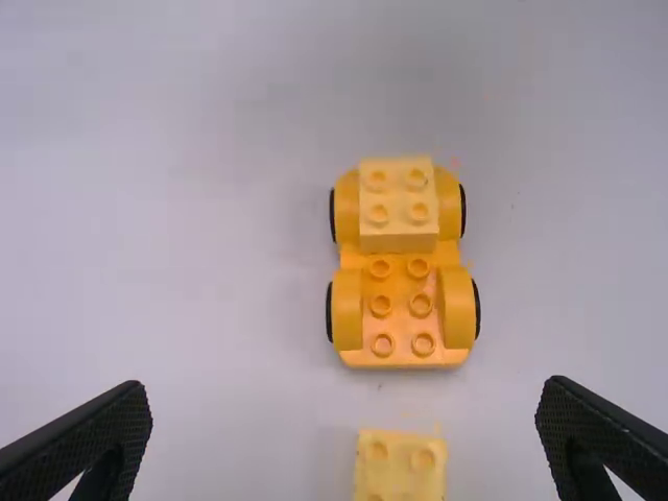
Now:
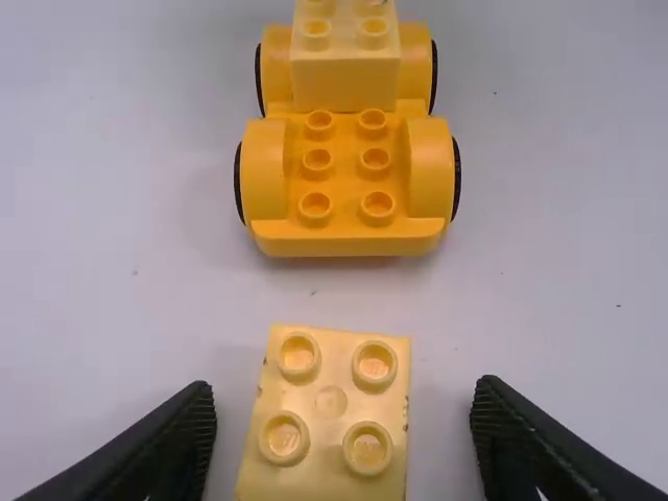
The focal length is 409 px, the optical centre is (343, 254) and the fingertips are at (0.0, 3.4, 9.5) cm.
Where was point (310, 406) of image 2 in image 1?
[387, 488]
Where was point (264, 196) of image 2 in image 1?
[349, 336]
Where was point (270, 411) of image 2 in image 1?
[365, 491]
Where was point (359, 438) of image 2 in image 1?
out of view
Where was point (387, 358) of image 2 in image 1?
[432, 457]
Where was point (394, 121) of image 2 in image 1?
[433, 263]
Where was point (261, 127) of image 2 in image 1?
[344, 282]
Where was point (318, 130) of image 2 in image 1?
[381, 277]
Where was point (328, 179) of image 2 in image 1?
[388, 316]
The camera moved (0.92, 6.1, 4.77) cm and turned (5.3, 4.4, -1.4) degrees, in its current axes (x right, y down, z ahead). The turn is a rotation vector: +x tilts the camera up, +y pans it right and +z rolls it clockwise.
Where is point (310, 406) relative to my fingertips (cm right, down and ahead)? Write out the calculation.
Match in image 1: (387, 488)
Lens distortion: small
Without the rotation = (387, 488) rotated by (-5.3, -4.4, 1.4) degrees = (351, 541)
Parallax in y = 541 - 406 = 135 px
Pixels from centre = 541 - 254 = 287 px
Depth = (focal length × move down - pixels from centre × move ahead) / parallax = (409 × 6.1 - 287 × 4.77) / 135 = (2494.9 - 1368.99) / 135 = 1125.91 / 135 = 8.3 cm
Right of the camera = (x - centre x) × depth / focal length = (310 - 343) × 8.3 / 409 = -0.7 cm
Down from the camera = (y - centre y) × depth / focal length = (406 - 254) × 8.3 / 409 = 3.1 cm
Offset = (right, down, depth) - fingertips = (-0.7, 3.1, 8.3) - (0.0, 3.4, 9.5) = (-0.7, -0.3, -1.2) cm
Would closing now pinch that exact spot? yes
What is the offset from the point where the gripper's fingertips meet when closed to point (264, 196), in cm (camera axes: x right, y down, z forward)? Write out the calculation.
Match in image 1: (349, 336)
Lens distortion: small
Without the rotation = (349, 336) rotated by (-5.3, -4.4, 1.4) degrees = (315, 376)
Parallax in y = 376 - 196 = 180 px
Pixels from centre = 376 - 254 = 122 px
Depth = (focal length × move down - pixels from centre × move ahead) / parallax = (409 × 6.1 - 122 × 4.77) / 180 = (2494.9 - 581.94) / 180 = 1912.96 / 180 = 10.6 cm
Right of the camera = (x - centre x) × depth / focal length = (264 - 343) × 10.6 / 409 = -2.0 cm
Down from the camera = (y - centre y) × depth / focal length = (196 - 254) × 10.6 / 409 = -1.5 cm
Offset = (right, down, depth) - fingertips = (-2.0, -1.5, 10.6) - (0.0, 3.4, 9.5) = (-2.0, -4.9, 1.1) cm
Would closing now pinch that exact spot? no
